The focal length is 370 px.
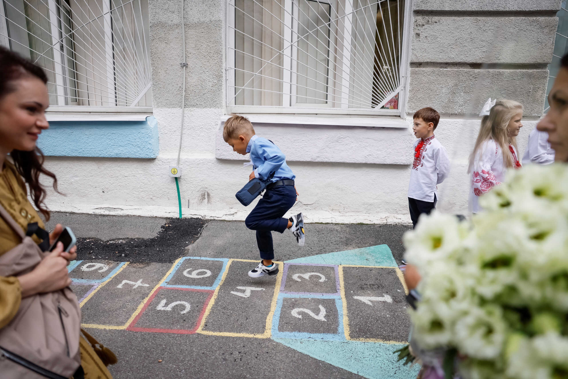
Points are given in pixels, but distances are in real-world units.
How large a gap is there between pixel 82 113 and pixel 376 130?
418 centimetres

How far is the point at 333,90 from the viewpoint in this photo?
5312 mm

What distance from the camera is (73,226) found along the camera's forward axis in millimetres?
4855

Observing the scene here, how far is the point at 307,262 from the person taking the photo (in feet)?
12.8

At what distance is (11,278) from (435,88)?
15.6 feet

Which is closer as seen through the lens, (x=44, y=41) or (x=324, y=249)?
(x=324, y=249)

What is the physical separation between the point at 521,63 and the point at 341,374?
1975 millimetres

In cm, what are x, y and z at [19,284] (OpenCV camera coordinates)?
(-82, 29, 115)

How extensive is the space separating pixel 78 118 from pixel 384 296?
456cm

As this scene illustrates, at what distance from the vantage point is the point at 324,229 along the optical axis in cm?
480

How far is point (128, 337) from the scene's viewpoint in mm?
2645

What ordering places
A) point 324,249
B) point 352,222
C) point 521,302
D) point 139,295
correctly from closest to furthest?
point 521,302 → point 139,295 → point 324,249 → point 352,222

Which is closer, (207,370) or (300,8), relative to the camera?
(207,370)

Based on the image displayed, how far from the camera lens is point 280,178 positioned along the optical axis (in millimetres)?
3525

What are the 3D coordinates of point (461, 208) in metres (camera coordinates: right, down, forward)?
(0.57, 0.06, 1.20)

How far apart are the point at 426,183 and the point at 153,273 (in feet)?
9.33

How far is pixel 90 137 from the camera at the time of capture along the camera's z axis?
16.8ft

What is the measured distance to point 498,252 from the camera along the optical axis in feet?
2.18

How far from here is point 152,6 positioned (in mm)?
4820

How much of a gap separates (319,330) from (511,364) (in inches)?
88.2

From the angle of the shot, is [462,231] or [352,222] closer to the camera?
[462,231]

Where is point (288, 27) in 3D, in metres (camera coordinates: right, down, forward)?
(0.06, -2.18, 5.02)

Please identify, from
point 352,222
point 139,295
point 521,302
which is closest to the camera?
point 521,302
